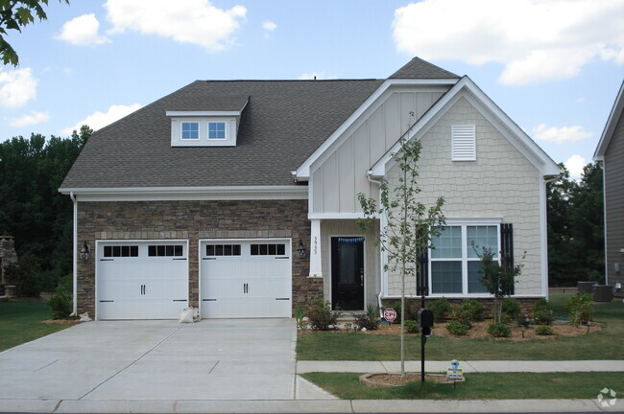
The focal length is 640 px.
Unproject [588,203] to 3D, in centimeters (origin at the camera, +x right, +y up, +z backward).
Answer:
(1900, 23, -4412)

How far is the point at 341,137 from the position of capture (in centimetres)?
1816

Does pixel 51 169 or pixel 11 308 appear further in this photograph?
pixel 51 169

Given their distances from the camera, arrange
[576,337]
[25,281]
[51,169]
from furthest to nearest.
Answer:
[51,169] > [25,281] > [576,337]

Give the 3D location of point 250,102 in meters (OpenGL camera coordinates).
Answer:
(-2.27, 3.85, -23.55)

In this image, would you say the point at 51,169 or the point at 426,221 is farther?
the point at 51,169

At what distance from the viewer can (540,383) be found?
10461 millimetres

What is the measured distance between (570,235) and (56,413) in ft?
154

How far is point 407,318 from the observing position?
16.8 meters

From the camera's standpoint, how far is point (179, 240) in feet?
62.4

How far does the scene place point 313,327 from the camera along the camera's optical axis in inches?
638

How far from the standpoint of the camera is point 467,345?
45.8ft

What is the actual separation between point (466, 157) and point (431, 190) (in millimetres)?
1322

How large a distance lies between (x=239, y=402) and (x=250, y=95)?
53.1ft

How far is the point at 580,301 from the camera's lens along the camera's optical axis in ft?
53.5

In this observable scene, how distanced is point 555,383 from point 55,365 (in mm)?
8993

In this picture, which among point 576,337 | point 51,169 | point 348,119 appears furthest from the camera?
point 51,169

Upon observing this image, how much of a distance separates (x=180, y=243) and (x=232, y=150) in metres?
3.53

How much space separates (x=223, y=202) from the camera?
19.1 m

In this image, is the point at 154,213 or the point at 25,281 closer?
the point at 154,213

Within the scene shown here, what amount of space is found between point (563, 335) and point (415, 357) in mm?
4414

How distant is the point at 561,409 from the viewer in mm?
9133

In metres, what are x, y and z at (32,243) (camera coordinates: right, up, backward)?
(-21.42, -2.83, -49.25)
